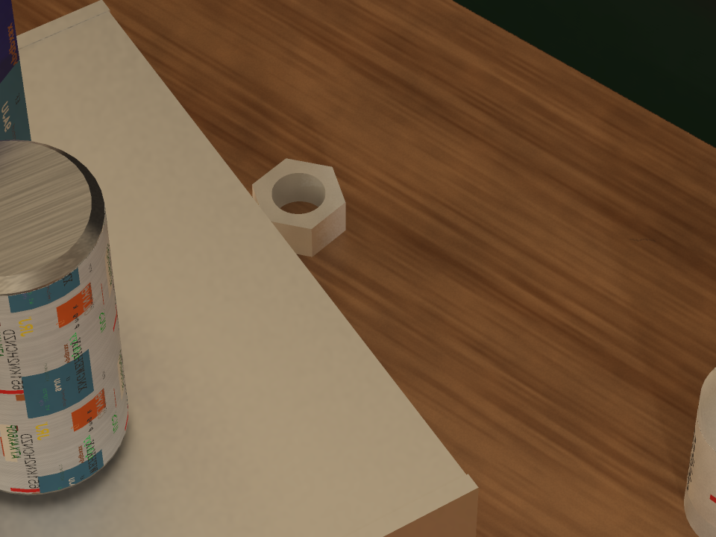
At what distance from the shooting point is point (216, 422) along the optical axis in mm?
1009

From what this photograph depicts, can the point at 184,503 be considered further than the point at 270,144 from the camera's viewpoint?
No

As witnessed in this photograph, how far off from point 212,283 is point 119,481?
0.09 meters

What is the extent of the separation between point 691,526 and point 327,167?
244mm

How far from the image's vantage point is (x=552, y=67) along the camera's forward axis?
136.2cm

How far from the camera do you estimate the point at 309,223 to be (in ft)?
4.18

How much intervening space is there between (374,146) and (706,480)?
263 millimetres

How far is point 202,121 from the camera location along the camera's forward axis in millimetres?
1341

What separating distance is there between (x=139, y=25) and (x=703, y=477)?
1.288 feet

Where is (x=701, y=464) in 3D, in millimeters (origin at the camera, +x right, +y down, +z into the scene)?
(142, 81, 1158)

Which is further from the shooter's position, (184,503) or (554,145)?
(554,145)

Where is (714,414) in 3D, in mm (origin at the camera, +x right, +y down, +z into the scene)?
(144, 59, 1133)

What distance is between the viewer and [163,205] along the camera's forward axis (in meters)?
1.07

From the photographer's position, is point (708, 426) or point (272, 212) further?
point (272, 212)

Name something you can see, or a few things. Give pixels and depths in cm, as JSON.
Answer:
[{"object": "nut", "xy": [305, 189], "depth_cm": 130.2}]

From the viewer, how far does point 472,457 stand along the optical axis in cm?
121.8

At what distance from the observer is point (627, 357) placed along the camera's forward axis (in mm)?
1251

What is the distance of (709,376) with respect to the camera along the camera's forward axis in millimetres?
1148
